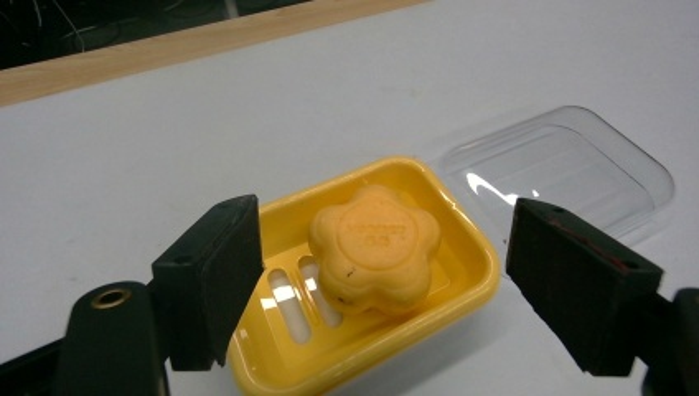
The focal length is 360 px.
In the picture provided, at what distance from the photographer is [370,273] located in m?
0.15

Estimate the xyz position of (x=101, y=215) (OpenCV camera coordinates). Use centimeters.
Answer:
(-15.5, 1.1, 22.2)

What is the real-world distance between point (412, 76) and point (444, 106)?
0.143 ft

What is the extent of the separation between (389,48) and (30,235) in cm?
30.4

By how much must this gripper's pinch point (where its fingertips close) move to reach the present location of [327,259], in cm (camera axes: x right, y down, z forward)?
(-2.0, 2.0, 4.7)

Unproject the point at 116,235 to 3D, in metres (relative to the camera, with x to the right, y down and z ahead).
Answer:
(-0.141, 0.022, 0.214)

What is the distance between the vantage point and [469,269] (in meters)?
0.18

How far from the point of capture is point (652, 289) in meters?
0.06

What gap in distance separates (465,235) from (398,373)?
0.07m

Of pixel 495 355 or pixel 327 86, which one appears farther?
pixel 327 86

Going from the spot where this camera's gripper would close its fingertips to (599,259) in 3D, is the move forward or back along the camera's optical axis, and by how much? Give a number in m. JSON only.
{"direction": "back", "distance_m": 0.046}

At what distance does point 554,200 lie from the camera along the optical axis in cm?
23.4

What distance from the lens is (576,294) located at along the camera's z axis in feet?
0.24

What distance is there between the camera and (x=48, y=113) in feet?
0.90

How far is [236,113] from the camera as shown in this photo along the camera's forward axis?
27.8 cm

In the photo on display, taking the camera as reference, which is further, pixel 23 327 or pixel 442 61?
pixel 442 61

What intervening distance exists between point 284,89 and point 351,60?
0.07 meters

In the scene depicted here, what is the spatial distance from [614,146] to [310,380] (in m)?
0.27

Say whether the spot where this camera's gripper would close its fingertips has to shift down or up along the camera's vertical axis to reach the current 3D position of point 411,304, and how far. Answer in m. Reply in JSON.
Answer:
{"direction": "down", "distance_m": 0.039}

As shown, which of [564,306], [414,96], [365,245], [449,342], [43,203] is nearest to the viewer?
[564,306]

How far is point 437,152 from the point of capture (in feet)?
0.84

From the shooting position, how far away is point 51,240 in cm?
21.1

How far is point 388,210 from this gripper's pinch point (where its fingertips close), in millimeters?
60

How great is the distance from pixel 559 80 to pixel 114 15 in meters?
1.84

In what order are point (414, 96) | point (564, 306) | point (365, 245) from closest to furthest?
1. point (564, 306)
2. point (365, 245)
3. point (414, 96)

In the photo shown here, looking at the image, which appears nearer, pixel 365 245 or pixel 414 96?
pixel 365 245

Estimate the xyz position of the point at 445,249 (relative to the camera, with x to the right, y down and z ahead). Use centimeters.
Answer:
(5.2, 2.8, 19.4)
